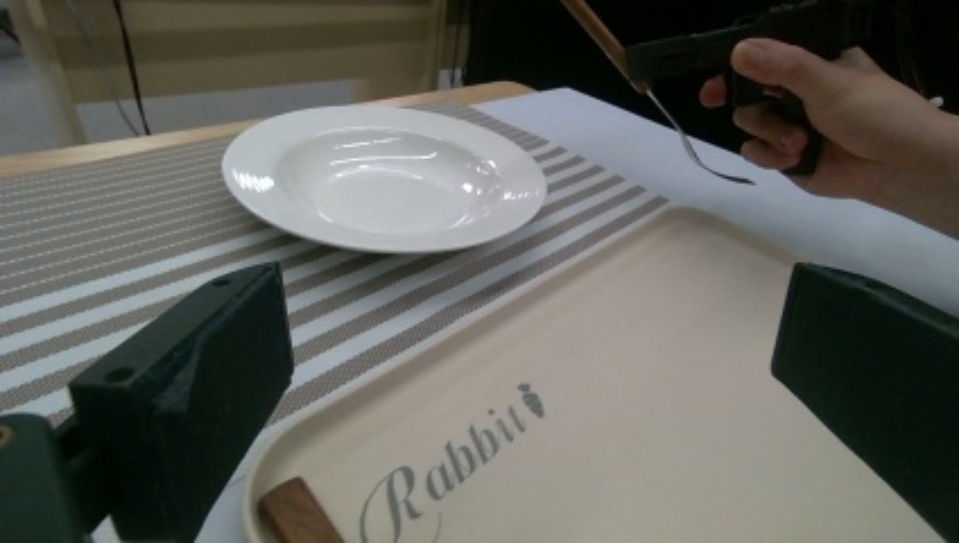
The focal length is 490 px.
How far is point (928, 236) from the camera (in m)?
0.441
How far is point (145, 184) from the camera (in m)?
0.336
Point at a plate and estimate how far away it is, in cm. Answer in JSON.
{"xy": [374, 177], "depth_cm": 37.7}
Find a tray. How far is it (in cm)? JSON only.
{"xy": [591, 424], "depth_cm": 22.6}
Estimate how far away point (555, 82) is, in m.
1.398
